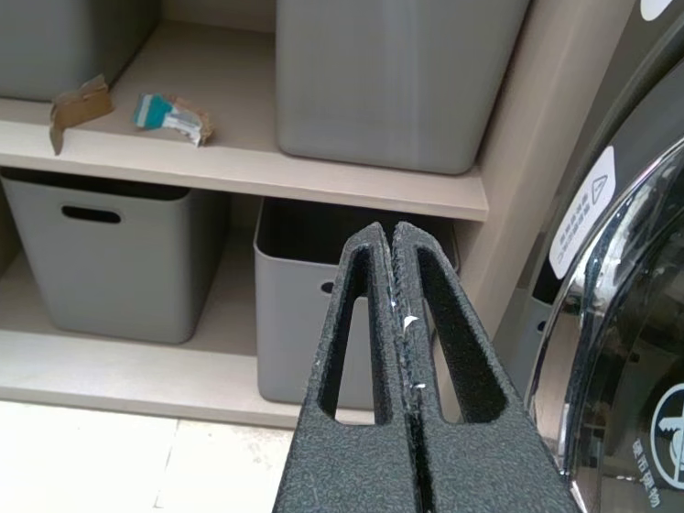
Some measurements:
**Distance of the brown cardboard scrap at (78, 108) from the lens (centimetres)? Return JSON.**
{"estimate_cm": 70.9}

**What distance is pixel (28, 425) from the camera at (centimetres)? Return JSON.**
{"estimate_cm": 88.6}

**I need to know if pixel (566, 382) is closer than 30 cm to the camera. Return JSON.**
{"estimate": false}

